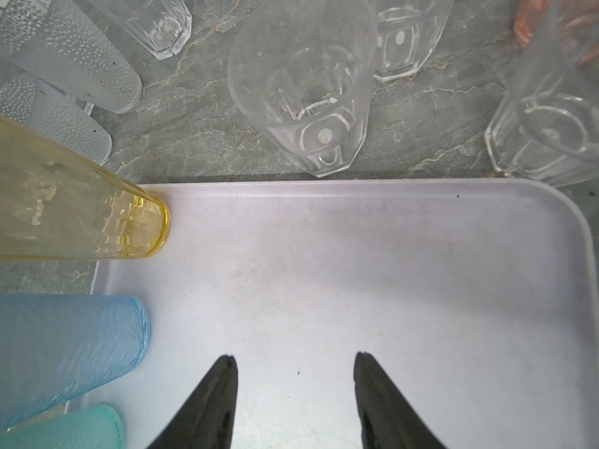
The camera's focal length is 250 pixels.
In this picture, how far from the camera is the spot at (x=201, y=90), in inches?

10.7 inches.

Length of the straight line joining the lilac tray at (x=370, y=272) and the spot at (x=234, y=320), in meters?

0.116 meters.

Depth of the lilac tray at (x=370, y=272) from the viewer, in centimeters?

18.6 centimeters.

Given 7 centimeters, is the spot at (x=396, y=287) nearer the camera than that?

No.

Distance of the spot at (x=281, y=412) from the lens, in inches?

7.3 inches.

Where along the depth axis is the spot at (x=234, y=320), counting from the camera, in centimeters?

20.8 centimeters.

